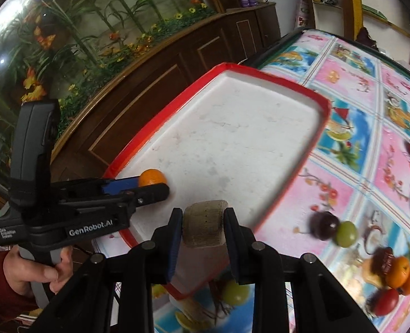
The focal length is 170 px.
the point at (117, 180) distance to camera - 17.7 cm
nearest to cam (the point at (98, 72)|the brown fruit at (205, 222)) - the brown fruit at (205, 222)
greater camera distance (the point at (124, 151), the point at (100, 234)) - the point at (124, 151)
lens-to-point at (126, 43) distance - 65.3 cm
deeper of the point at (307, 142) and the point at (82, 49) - the point at (82, 49)
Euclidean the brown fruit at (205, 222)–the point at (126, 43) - 95.0 cm
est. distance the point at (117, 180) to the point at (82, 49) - 84.0 cm
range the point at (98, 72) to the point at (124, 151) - 72.3 cm
